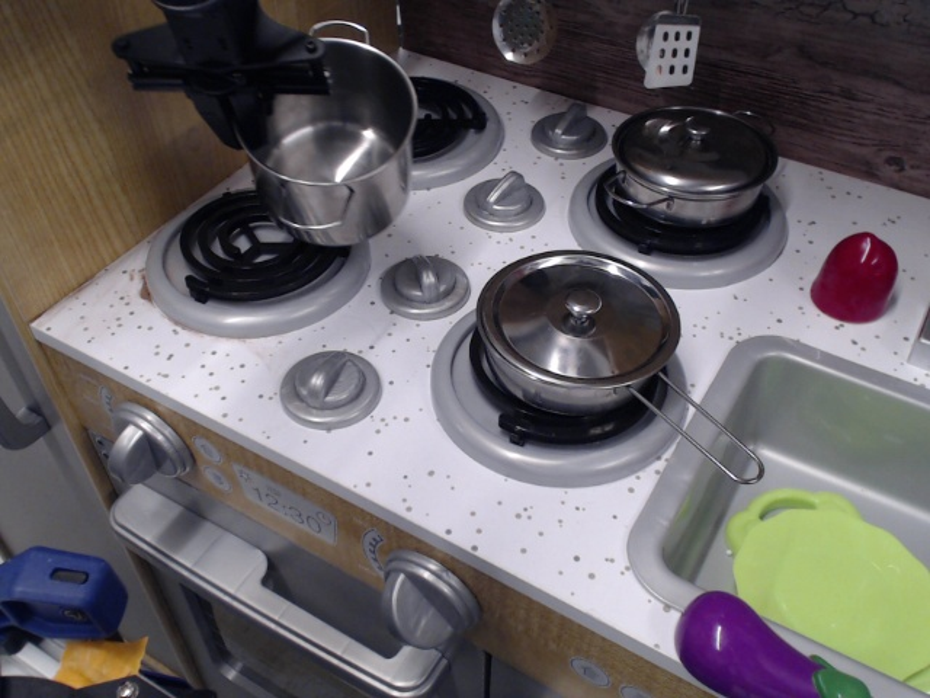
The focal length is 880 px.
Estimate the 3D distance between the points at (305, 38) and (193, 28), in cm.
5.4
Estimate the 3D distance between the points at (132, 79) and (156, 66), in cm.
1.3
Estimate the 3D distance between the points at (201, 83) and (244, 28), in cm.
3.6
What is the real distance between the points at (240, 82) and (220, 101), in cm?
2.0
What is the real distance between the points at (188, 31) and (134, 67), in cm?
5.3
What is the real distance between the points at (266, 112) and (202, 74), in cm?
3.5
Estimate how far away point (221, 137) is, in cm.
47.6
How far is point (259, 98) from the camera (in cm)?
44.3
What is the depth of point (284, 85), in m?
0.448
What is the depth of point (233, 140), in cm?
48.1
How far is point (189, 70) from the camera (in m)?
0.439
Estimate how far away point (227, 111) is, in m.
0.469
